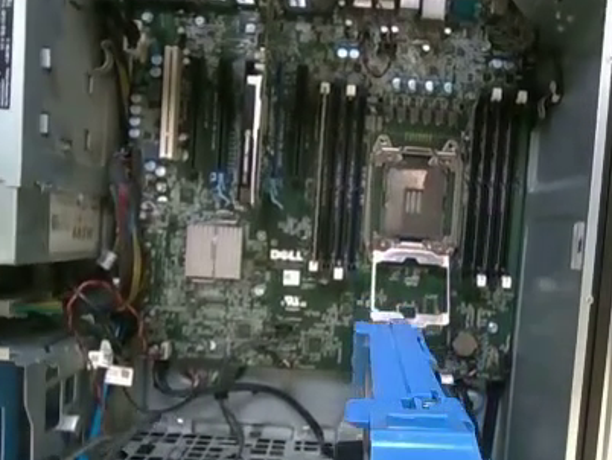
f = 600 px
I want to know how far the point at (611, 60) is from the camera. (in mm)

Approx. 333 mm.

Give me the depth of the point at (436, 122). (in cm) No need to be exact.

Approx. 48 cm.

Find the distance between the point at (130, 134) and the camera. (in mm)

Approx. 486 mm.

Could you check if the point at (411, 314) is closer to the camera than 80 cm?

Yes.

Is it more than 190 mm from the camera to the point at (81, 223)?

Yes.

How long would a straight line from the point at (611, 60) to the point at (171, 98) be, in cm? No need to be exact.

Approx. 31 cm.

